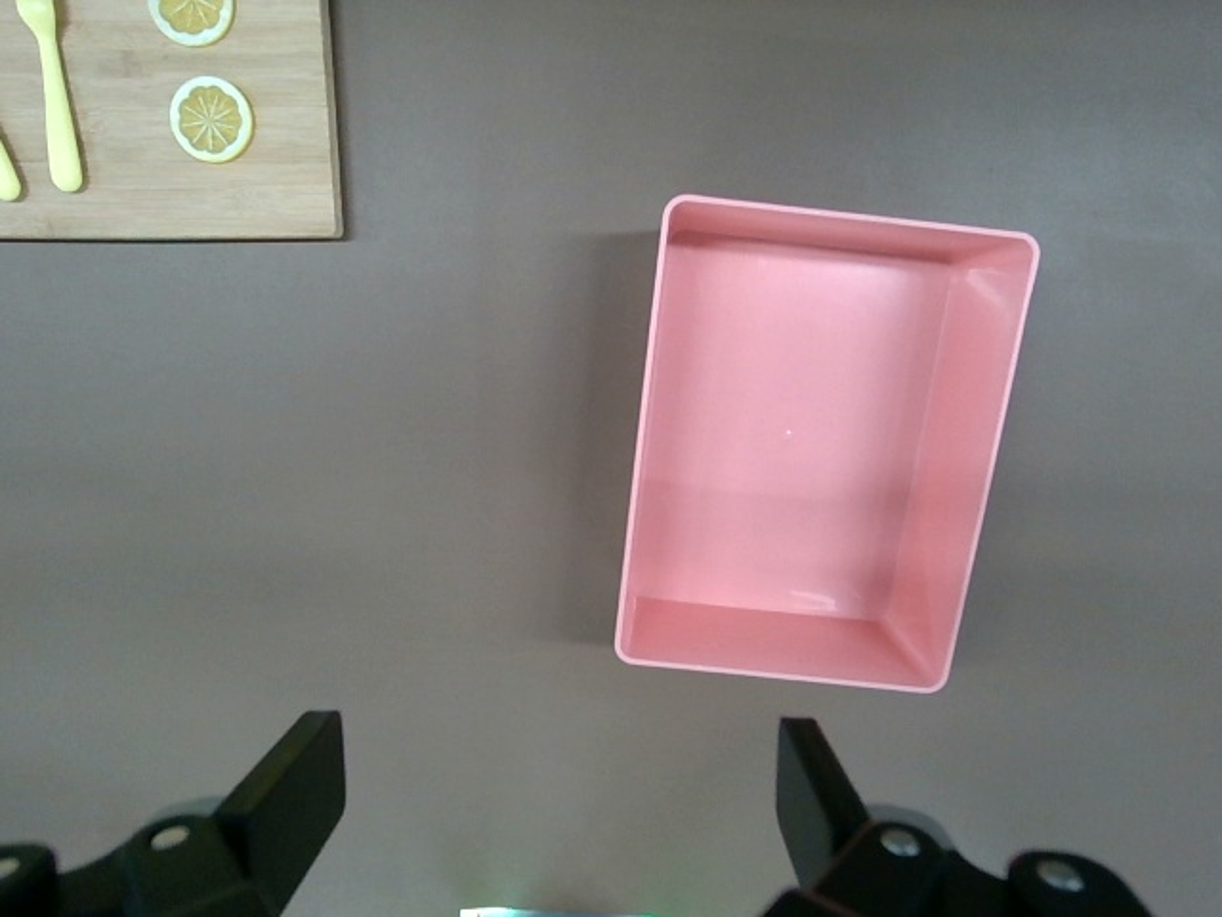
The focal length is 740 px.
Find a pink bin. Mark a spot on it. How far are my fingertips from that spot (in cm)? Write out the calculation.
Where the fingertips would meet: pixel (567, 730), depth ~ 16.4 cm
Pink bin: pixel (833, 352), depth ~ 58.1 cm
Ahead = object depth - fingertip depth = 58.1 - 16.4 = 41.7 cm
Right of the fingertips ~ 18.2 cm
Down from the fingertips ~ -14.6 cm
Total distance = sqrt(ahead**2 + right**2 + down**2) = sqrt(41.7**2 + 18.2**2 + (-14.6)**2) = 47.8 cm
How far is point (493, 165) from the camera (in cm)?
55.8
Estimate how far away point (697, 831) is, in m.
0.671
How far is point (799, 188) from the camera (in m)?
0.558
